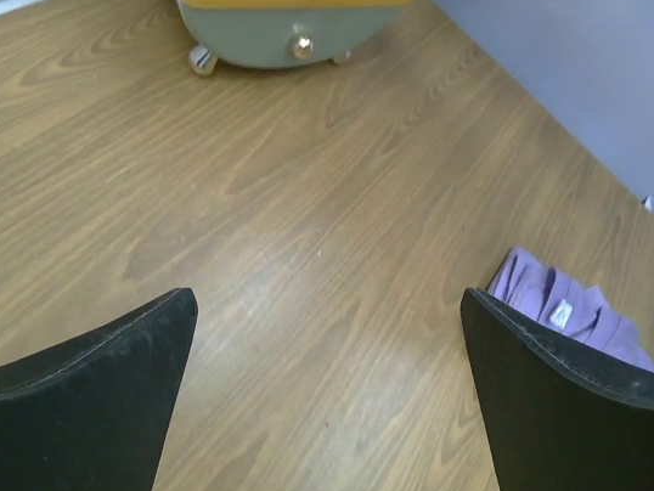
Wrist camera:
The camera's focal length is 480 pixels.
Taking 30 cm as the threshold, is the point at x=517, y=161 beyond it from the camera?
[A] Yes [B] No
[A]
